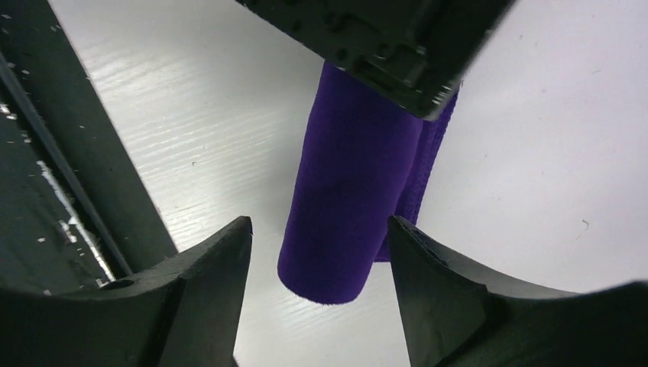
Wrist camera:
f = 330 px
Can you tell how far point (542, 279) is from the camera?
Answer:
Around 28.1 centimeters.
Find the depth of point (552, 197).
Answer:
Depth: 26.2 centimeters.
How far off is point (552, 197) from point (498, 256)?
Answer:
That's roughly 6.3 centimeters.
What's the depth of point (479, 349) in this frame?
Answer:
Approximately 6.4 centimeters.
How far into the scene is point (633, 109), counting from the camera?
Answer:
Its depth is about 25.5 centimeters.
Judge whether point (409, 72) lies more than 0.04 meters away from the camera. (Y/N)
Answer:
Y
